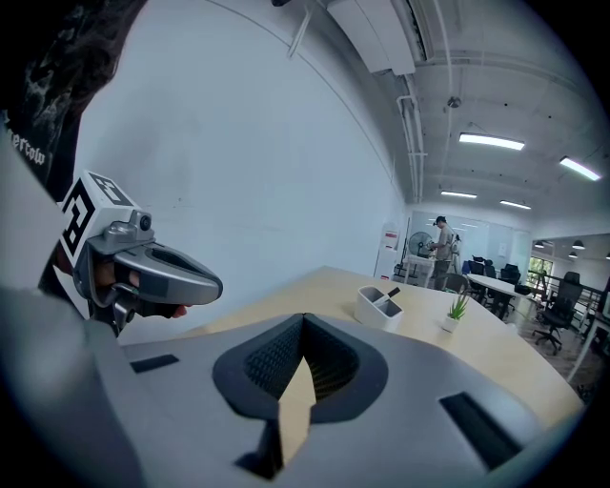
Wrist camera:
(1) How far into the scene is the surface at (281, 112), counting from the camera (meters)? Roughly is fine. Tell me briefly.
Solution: Somewhere near 0.59 m.
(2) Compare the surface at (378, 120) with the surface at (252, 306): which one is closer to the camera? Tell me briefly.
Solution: The surface at (252, 306) is closest.
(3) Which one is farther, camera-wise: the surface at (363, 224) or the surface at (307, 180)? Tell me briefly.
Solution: I'd go with the surface at (363, 224).
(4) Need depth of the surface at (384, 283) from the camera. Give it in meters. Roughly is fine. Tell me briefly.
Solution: Its depth is about 0.75 m.
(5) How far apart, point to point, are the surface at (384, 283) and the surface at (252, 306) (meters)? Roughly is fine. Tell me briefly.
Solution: The distance is about 0.72 m.
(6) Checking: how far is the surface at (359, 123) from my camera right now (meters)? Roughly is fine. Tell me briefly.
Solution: Maybe 1.22 m.
